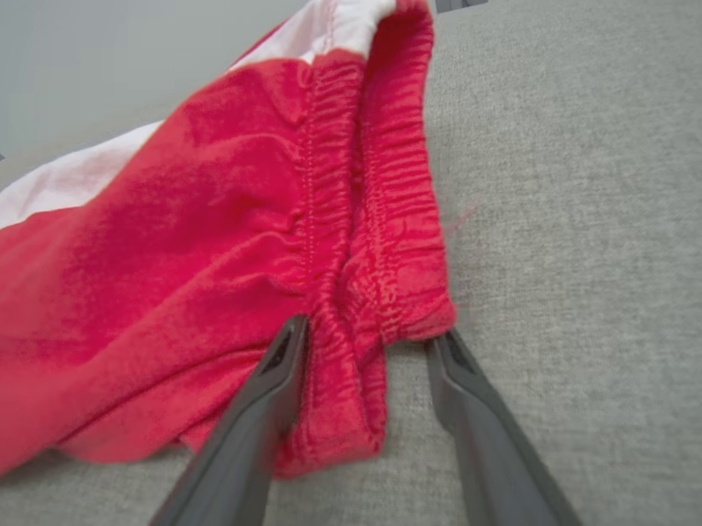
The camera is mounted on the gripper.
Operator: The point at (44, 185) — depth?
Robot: Maybe 17.8 cm.
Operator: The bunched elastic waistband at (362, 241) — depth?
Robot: Maybe 10.3 cm.
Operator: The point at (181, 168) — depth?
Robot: Maybe 11.5 cm.
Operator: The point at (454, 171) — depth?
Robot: Maybe 12.5 cm.
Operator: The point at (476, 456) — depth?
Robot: Maybe 6.4 cm.
